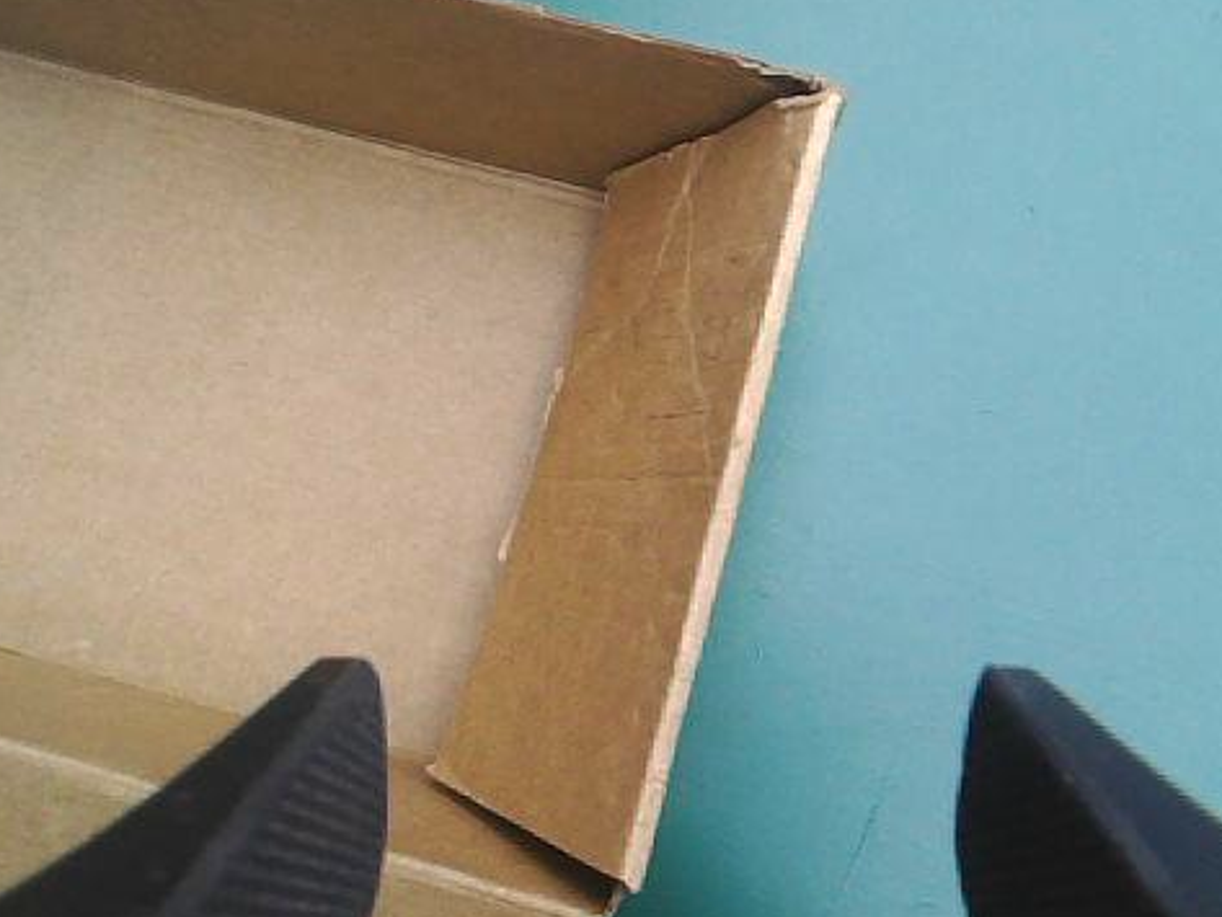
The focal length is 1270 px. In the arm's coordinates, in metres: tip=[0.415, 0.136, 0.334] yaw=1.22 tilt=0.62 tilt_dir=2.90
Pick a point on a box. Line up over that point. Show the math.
Box: at (303, 308)
Where the gripper would land: (720, 754)
Error right in the picture ≈ -0.125 m
Error up in the picture ≈ 0.126 m
Picture right, in the arm's axes = (cos(yaw), sin(yaw)) = (cos(1.22), sin(1.22)) = (0.344, 0.939)
Picture up, in the arm's axes = (-sin(yaw), cos(yaw)) = (-0.939, 0.344)
Move = error right × picture right + error up × picture up = -0.125 × (0.344, 0.939) + 0.126 × (-0.939, 0.344) = (-0.161, -0.074) m
Target = tip + move = (0.415, 0.136) + (-0.161, -0.074) = (0.254, 0.062) m
Length of the move = √((-0.161)² + (-0.074)²) = 0.177 m
Lined up before moving (within 0.02 m)? 0.177 ≥ 0.02, so no
